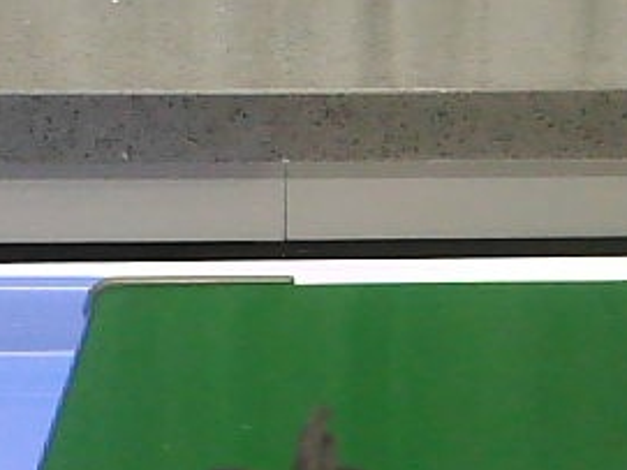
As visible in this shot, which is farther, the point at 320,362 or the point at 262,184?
the point at 262,184

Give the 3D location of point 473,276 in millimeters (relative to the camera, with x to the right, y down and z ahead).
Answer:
(85, 22, 607)

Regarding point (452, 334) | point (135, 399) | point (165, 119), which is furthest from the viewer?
point (165, 119)

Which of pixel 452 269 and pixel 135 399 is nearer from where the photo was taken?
pixel 135 399

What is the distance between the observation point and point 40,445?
44.9cm

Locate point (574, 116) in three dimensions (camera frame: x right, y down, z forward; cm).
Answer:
(13.5, -6.1, 59.5)

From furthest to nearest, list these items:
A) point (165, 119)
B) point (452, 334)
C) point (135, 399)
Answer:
1. point (165, 119)
2. point (452, 334)
3. point (135, 399)

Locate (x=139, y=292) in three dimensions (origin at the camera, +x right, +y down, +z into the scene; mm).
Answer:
(-66, 22, 429)

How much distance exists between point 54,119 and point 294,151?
126mm

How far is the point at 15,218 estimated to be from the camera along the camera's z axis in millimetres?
616

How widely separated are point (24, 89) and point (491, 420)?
0.34m

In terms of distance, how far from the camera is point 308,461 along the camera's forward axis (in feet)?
0.38

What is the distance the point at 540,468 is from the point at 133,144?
335mm

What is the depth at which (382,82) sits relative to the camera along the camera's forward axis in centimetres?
60.7

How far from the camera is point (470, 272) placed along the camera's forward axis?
61.0cm

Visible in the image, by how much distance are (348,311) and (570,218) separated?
0.24m

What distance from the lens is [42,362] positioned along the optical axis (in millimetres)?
508

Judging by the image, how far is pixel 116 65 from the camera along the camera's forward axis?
0.64 m

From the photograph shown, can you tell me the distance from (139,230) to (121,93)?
0.08 m

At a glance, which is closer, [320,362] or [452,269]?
[320,362]

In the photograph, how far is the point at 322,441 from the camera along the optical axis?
121 mm

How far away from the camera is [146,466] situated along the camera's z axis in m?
0.33
